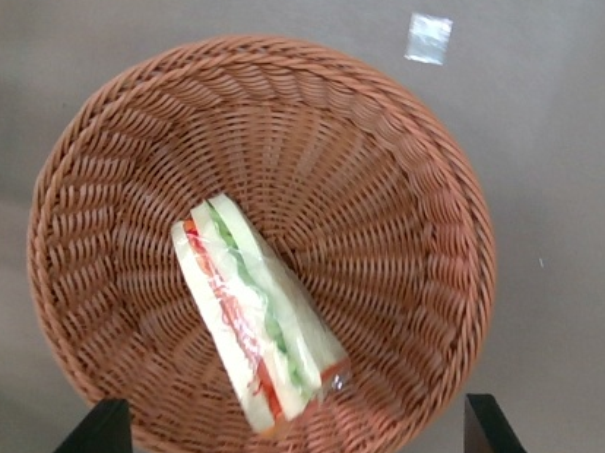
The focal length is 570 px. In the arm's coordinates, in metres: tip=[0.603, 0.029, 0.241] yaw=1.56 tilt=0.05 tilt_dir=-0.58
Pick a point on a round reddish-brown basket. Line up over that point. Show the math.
Round reddish-brown basket: at (363, 192)
Spot straight below the gripper: (325, 203)
Offset right in the picture ≈ 0.026 m
Offset up in the picture ≈ 0.007 m
Picture right, in the arm's axes = (cos(yaw), sin(yaw)) = (cos(1.56), sin(1.56)) = (0.011, 1.000)
Picture up, in the arm's axes = (-sin(yaw), cos(yaw)) = (-1.000, 0.011)
Move = offset right × picture right + offset up × picture up = 0.026 × (0.011, 1.000) + 0.007 × (-1.000, 0.011) = (-0.007, 0.026) m
Target = tip + move = (0.603, 0.029) + (-0.007, 0.026) = (0.596, 0.055) m
Length of the move = √((-0.007)² + 0.026²) = 0.027 m
Already lined up (within 0.02 m)? 0.027 ≥ 0.02, so no
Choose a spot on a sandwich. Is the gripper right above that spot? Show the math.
Sandwich: at (284, 360)
Spot straight below the gripper: (325, 203)
Offset right in the picture ≈ -0.019 m
Offset up in the picture ≈ -0.064 m
Picture right, in the arm's axes = (cos(yaw), sin(yaw)) = (cos(1.56), sin(1.56)) = (0.011, 1.000)
Picture up, in the arm's axes = (-sin(yaw), cos(yaw)) = (-1.000, 0.011)
Move = offset right × picture right + offset up × picture up = -0.019 × (0.011, 1.000) + (-0.064) × (-1.000, 0.011) = (0.064, -0.020) m
Target = tip + move = (0.603, 0.029) + (0.064, -0.020) = (0.667, 0.009) m
Length of the move = √(0.064² + (-0.020)²) = 0.067 m
Lined up (within 0.02 m)? 0.067 ≥ 0.02, so no
